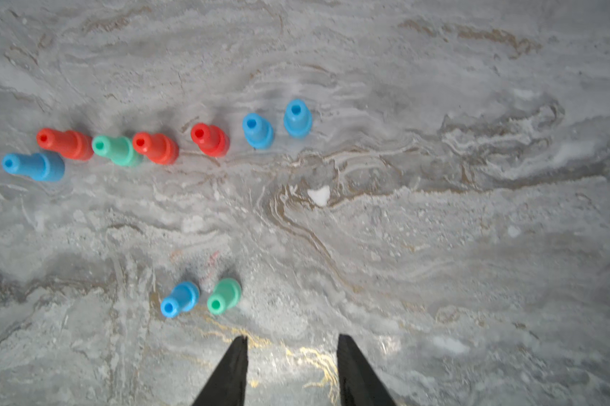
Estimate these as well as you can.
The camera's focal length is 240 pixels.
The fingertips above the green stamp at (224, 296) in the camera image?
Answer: No.
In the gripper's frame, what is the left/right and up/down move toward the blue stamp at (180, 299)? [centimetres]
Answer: Left by 10.4 centimetres; down by 7.6 centimetres.
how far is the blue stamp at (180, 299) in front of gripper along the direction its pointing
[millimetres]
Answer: 100 millimetres.
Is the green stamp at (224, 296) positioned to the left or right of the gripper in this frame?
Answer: Left.
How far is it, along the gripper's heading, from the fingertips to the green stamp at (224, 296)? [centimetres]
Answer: 9.7 centimetres.
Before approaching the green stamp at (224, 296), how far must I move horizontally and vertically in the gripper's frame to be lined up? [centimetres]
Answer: Left by 6.3 centimetres; down by 6.8 centimetres.
